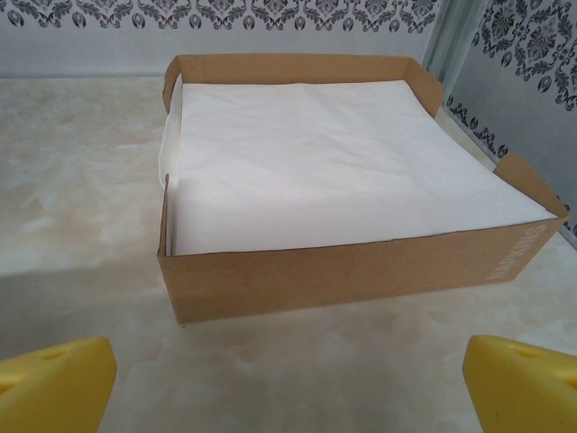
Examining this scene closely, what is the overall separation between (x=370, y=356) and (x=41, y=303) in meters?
0.18

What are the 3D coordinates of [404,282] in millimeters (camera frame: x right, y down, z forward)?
(64, 35, 197)

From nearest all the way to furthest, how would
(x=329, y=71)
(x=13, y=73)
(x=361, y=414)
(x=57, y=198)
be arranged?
(x=361, y=414)
(x=57, y=198)
(x=329, y=71)
(x=13, y=73)

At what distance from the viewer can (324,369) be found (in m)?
0.17

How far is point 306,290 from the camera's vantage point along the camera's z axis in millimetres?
183

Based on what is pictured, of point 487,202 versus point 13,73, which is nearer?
point 487,202

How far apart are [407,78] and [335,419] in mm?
286

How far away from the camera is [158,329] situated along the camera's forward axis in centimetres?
18.3

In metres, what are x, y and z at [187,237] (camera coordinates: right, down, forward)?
(-0.047, 0.008, 0.163)

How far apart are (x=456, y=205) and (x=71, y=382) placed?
7.49 inches

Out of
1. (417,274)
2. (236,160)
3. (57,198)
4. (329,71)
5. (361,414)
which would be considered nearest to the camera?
(361,414)

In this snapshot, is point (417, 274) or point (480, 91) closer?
point (417, 274)

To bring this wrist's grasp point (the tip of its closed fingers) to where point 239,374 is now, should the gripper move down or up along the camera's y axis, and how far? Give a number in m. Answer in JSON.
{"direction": "down", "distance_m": 0.039}

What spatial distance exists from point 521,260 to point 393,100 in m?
0.17

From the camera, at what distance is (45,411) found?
6.9 cm

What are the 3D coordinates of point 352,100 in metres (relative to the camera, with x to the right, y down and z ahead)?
(0.054, -0.100, 0.296)

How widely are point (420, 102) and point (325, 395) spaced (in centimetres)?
25.1

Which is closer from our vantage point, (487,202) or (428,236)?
(428,236)

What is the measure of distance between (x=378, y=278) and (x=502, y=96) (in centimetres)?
31.8

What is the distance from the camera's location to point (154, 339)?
17.9 cm

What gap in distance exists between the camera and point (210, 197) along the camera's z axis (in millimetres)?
185

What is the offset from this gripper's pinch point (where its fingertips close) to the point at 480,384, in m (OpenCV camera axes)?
(0.047, 0.006, -0.006)

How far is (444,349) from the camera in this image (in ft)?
0.61

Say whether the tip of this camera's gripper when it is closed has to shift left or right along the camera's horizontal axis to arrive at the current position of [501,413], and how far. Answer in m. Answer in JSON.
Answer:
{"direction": "right", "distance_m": 0.047}

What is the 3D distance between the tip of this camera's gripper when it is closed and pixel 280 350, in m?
0.09

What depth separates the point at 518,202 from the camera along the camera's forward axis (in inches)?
7.87

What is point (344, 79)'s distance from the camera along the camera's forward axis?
32.1 cm
